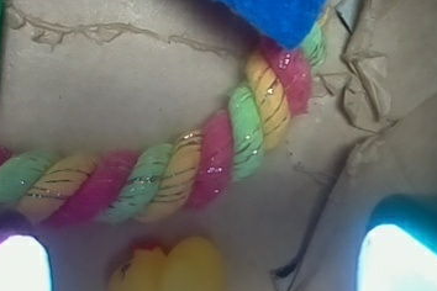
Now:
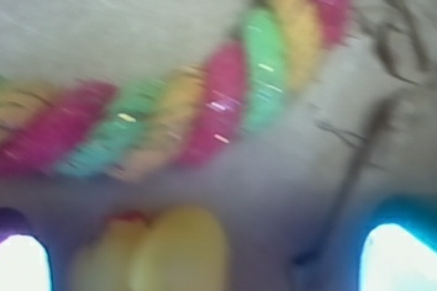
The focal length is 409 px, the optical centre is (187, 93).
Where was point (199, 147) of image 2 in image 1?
[200, 197]
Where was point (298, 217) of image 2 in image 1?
[279, 239]
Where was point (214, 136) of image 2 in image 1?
[211, 190]
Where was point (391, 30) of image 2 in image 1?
[349, 92]
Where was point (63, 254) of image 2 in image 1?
[102, 274]
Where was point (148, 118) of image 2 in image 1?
[162, 181]
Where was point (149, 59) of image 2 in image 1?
[159, 124]
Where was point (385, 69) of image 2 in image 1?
[346, 121]
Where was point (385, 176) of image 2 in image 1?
[348, 205]
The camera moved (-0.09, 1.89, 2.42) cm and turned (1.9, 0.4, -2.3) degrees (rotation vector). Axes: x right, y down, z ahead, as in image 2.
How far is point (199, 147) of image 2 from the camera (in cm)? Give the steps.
Same point in image 1: (200, 197)
Lens distortion: small
Corrected for the turn = (200, 197) rotated by (-1.9, -0.4, 2.3) degrees = (193, 212)
Parallax in y = 212 - 147 = 65 px
Pixels from centre = 212 - 93 = 119 px
Depth = (focal length × move down - pixels from centre × move ahead) / parallax = (409 × 1.89 - 119 × 2.42) / 65 = (773.01 - 287.98) / 65 = 485.03 / 65 = 7.5 cm
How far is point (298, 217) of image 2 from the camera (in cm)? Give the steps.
Same point in image 1: (279, 239)
Lens distortion: small
Corrected for the turn = (279, 239) rotated by (-1.9, -0.4, 2.3) degrees = (271, 258)
Parallax in y = 258 - 217 = 41 px
Pixels from centre = 258 - 93 = 165 px
Depth = (focal length × move down - pixels from centre × move ahead) / parallax = (409 × 1.89 - 165 × 2.42) / 41 = (773.01 - 399.3) / 41 = 373.71 / 41 = 9.1 cm
